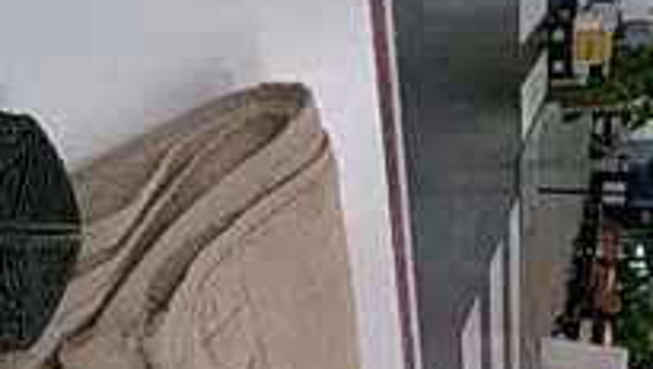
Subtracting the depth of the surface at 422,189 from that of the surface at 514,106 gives 8 ft.
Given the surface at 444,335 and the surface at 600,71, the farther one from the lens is the surface at 600,71.
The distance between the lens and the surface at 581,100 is 27 ft.
